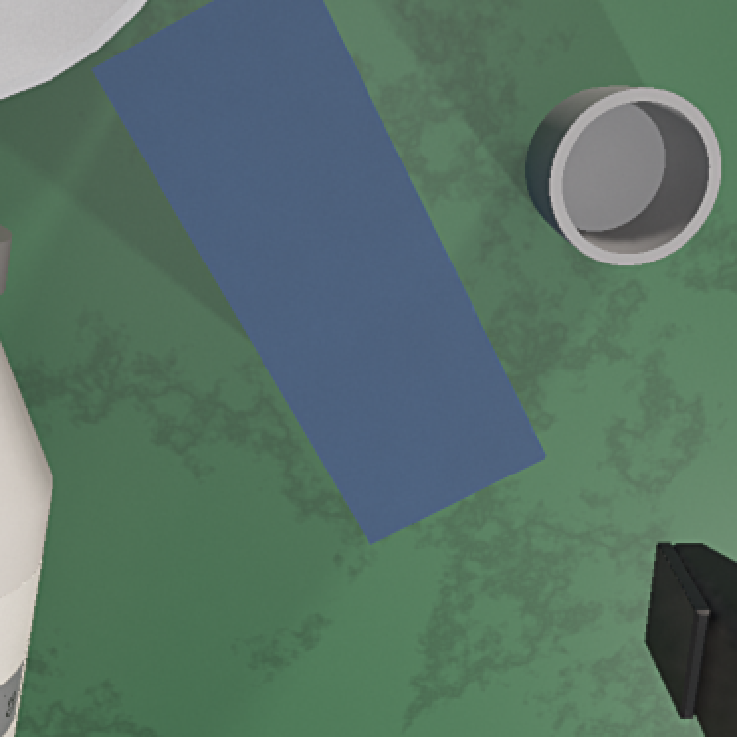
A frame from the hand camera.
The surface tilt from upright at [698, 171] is 1 deg.
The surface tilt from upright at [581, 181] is 90 deg.
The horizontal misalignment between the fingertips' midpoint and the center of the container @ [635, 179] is 9.2cm.
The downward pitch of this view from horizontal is 71 deg.
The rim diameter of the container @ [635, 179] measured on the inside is 3.6cm.
